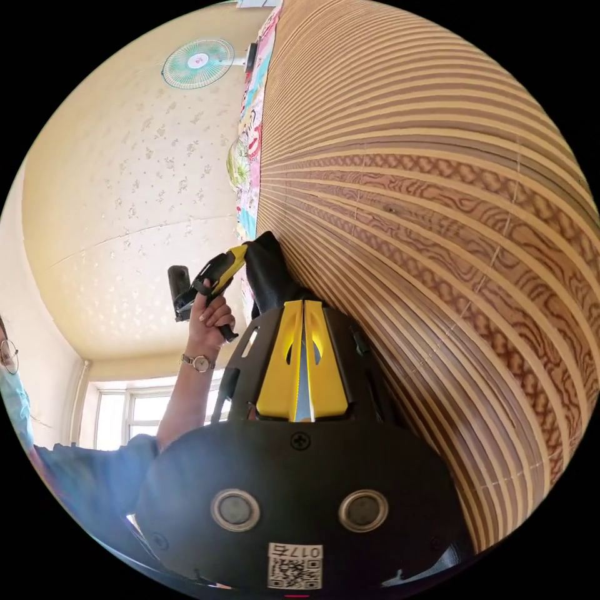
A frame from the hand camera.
Estimate the camera's range to the spot at (176, 244). A rough figure will do. Spell it out. Answer: One hundred sixteen centimetres.
Please tell me the depth of the spot at (237, 222) as seen from the camera. A rough figure will do. Spell it out. Answer: One hundred eighteen centimetres.
Give me the direct distance from the spot at (237, 222) to the spot at (360, 212). A rough figure will do. Spell it out. Answer: One hundred thirty centimetres.
Does the spot at (160, 242) appear deeper in the image than the spot at (360, 212)? True or false? Answer: True.
Could you estimate how far the spot at (334, 401) is from the camera? A rough figure will do. Spell it out. Answer: Six centimetres.
Along the viewing direction, how far away is the spot at (207, 217)? A rough figure will do. Spell it out. Answer: One hundred thirteen centimetres.
Estimate depth: the spot at (401, 309). A rough figure will do. Spell it out. Answer: Ten centimetres.
How far is it from the spot at (334, 401) over to the spot at (176, 244)? A rough figure will do. Spell it out. Answer: One hundred fifty-eight centimetres.
